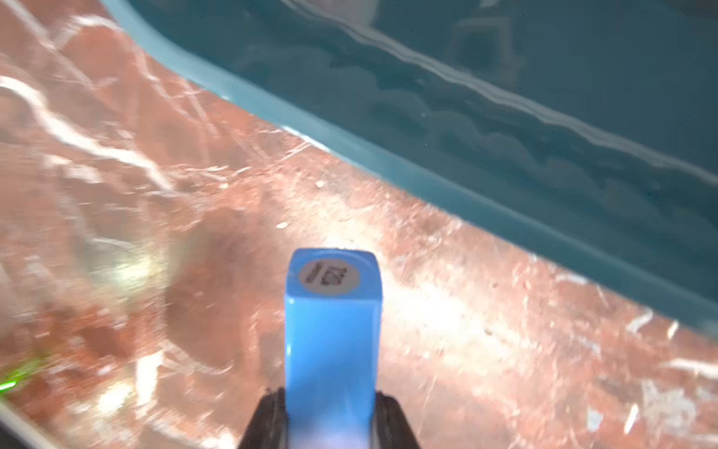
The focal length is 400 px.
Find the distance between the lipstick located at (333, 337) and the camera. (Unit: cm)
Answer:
7.9 centimetres
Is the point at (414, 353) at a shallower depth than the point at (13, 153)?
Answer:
Yes
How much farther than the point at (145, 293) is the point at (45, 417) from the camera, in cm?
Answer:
7.2 centimetres
